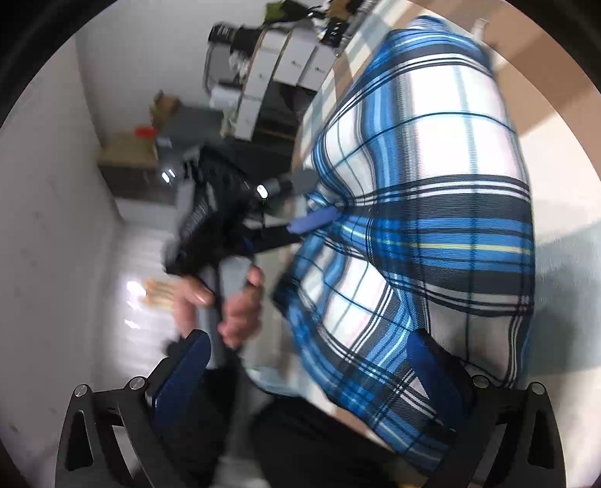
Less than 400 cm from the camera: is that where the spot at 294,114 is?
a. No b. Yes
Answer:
b.
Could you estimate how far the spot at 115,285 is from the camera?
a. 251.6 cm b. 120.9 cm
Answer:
a.
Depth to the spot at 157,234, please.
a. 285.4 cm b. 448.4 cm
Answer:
a.
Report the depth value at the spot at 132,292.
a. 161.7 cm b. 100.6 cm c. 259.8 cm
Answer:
c.
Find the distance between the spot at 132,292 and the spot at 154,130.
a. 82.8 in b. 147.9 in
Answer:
a.
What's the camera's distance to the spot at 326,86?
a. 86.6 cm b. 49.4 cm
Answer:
b.
